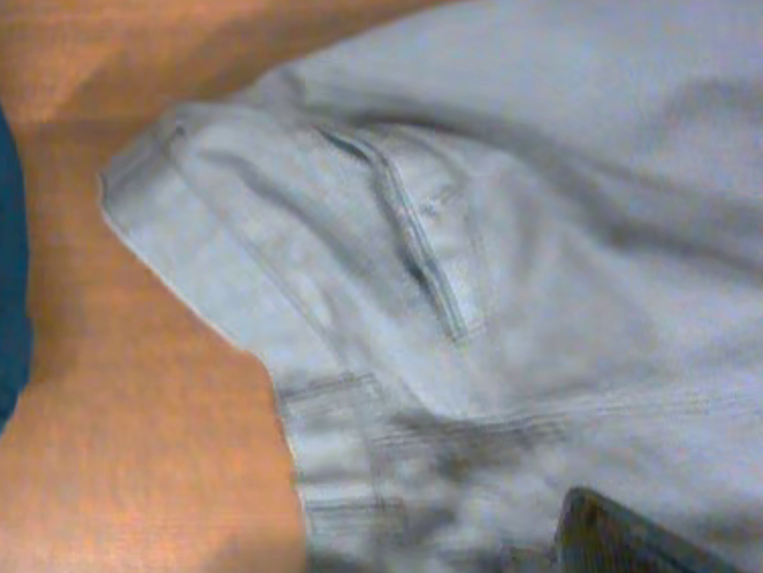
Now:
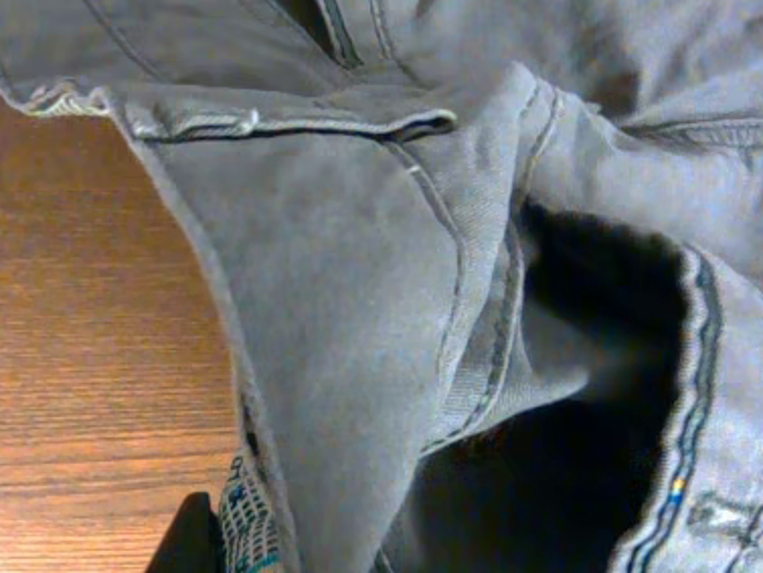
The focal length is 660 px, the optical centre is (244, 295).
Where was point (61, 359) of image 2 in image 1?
[207, 526]
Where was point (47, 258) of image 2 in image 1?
[195, 449]
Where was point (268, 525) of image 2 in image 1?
on the gripper
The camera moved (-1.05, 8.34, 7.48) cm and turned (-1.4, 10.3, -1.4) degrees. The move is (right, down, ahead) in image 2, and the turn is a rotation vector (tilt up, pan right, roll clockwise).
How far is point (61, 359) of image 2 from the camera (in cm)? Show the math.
In image 1: (207, 526)
Lens distortion: small
Without the rotation = (207, 526) rotated by (1.4, -10.3, 1.4) degrees = (81, 512)
Disparity in y = 512 − 359 = 153 px
Pixels from centre = 512 − 295 = 217 px
Depth = (focal length × move down − pixels from centre × move ahead) / disparity = (660 × 8.34 − 217 × 7.48) / 153 = (5504.4 − 1623.16) / 153 = 3881.24 / 153 = 25.4 cm
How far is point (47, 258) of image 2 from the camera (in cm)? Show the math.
In image 1: (195, 449)
Lens distortion: small
Without the rotation = (195, 449) rotated by (1.4, -10.3, 1.4) degrees = (70, 434)
Disparity in y = 434 − 258 = 176 px
Pixels from centre = 434 − 295 = 139 px
Depth = (focal length × move down − pixels from centre × move ahead) / disparity = (660 × 8.34 − 139 × 7.48) / 176 = (5504.4 − 1039.72) / 176 = 4464.68 / 176 = 25.4 cm
